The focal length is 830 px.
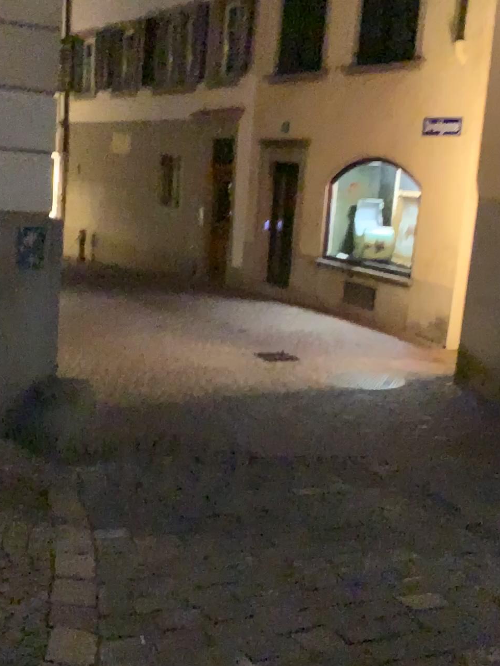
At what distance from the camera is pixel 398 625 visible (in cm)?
289

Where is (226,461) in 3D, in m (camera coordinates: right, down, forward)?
(-0.14, 0.72, 4.66)

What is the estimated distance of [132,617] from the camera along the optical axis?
9.08 ft

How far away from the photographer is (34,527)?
3.37m

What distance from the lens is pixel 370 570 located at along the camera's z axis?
131 inches

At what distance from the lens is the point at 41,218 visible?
4.48 metres

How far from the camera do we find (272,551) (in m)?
3.44

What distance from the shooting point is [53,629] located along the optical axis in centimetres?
261

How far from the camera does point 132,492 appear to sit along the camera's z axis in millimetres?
3996

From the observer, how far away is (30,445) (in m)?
4.42

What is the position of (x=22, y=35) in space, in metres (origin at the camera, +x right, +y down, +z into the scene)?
(-1.17, -1.54, 4.20)
